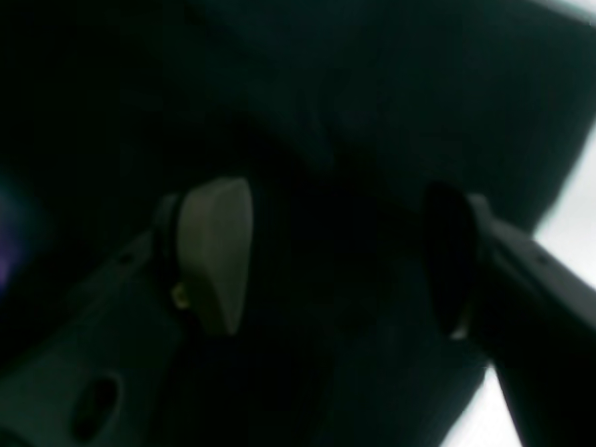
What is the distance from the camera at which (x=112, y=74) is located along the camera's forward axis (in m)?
0.16

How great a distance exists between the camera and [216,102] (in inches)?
6.13

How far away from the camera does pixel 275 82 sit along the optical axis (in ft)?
0.50

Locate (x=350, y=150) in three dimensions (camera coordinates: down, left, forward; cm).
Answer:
(-2.9, -2.1, 14.5)

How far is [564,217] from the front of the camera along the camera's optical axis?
0.526 feet

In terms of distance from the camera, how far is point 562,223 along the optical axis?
16.1 centimetres

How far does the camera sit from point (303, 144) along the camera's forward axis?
0.491ft

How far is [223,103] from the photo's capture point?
0.15m

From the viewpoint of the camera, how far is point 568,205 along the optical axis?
0.16m

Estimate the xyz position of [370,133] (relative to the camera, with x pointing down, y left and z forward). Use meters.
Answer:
(-0.036, -0.029, 0.144)

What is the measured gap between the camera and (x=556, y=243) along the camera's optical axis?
6.38 inches
